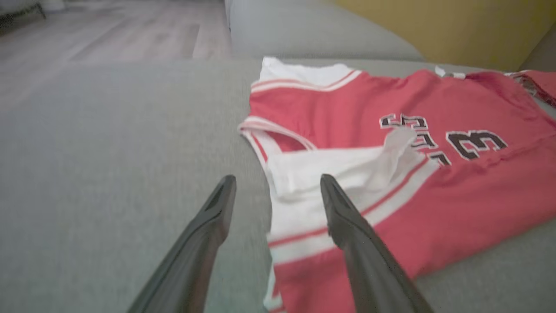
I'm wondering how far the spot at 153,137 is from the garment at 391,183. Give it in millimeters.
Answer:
Approx. 204 mm.
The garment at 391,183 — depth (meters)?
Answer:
Approx. 0.163 m.
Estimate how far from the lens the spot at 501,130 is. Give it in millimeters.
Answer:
Approx. 239 mm.
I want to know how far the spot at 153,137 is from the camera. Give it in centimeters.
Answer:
Approx. 18.8 cm.
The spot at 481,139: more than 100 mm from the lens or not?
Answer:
Yes.
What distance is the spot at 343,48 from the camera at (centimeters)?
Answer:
Approx. 55.6 cm.
